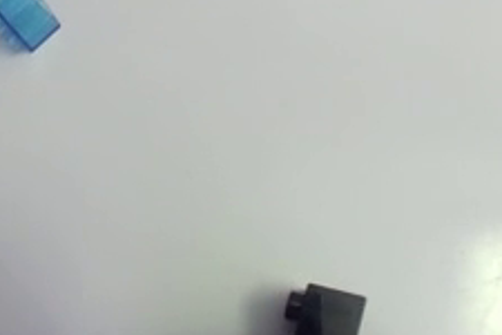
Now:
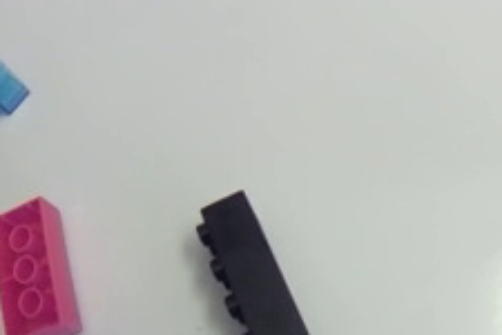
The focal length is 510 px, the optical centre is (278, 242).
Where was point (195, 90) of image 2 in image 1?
[282, 61]
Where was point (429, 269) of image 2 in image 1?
out of view
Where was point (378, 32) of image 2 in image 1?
[498, 32]
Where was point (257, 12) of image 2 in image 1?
out of view
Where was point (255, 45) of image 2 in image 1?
[359, 18]
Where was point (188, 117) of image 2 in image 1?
[273, 95]
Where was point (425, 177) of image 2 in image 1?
out of view
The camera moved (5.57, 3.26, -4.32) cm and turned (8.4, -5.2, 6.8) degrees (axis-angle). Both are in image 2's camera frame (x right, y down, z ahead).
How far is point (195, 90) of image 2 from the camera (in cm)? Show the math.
Match in image 1: (282, 61)
Lens distortion: too large to triangulate
Estimated depth ≈ 25.0 cm
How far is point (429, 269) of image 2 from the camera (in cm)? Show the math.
Match in image 1: out of view, so can't triangulate
Estimated depth ≈ 21.0 cm
